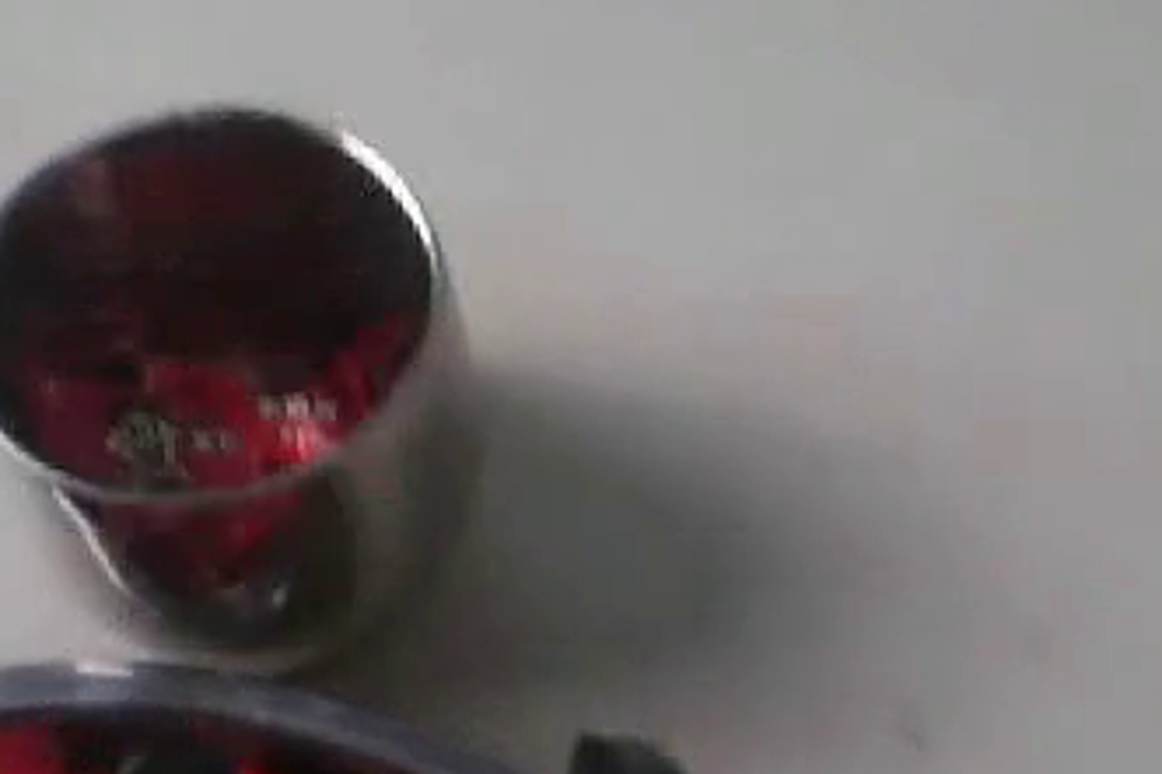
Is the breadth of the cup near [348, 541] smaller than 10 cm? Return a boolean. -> true
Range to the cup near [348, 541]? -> In camera coordinates, the cup near [348, 541] has a depth of 9.4 in.
